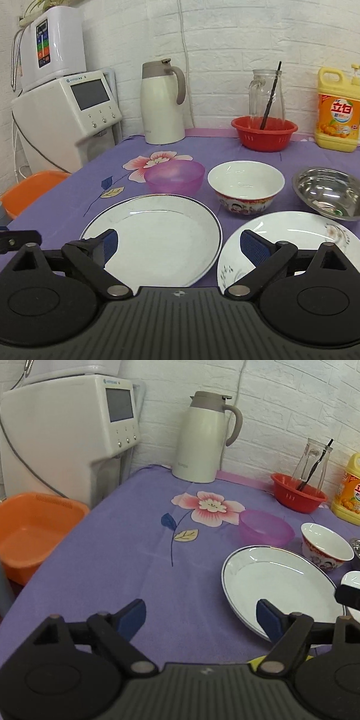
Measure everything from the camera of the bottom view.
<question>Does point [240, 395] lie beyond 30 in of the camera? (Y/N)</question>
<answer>N</answer>
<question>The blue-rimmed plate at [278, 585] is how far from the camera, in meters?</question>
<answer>Looks like 0.273 m.</answer>
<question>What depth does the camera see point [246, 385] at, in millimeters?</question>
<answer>531 mm, roughly.</answer>
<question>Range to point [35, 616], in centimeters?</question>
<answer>That's 19.3 cm.</answer>
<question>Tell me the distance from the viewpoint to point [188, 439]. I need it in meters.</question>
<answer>Somewhere near 0.539 m.</answer>
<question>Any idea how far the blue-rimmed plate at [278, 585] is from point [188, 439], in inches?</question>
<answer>That's roughly 17.2 in.</answer>
